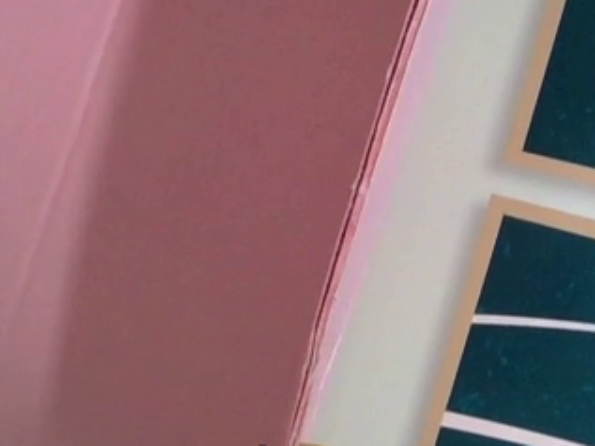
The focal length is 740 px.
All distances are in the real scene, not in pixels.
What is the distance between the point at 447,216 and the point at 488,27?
129 mm

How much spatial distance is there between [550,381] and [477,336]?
0.053 metres

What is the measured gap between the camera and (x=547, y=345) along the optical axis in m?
0.491

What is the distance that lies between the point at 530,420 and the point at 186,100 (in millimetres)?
438

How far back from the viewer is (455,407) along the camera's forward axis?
50.7 centimetres

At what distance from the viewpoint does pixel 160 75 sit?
122mm

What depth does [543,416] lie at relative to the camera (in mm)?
492

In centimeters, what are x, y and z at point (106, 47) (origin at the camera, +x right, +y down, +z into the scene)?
(-3.3, -3.0, 12.5)

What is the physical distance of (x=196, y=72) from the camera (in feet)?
0.392

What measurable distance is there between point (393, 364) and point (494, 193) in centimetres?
13.5

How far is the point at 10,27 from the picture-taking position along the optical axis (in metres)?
0.126

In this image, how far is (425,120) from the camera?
50.8 cm

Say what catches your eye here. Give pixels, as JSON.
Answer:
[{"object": "upright pink wall", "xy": [124, 96]}]

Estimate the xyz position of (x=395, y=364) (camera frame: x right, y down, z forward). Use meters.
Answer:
(0.066, 0.097, 0.516)

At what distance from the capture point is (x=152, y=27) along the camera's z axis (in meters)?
0.122
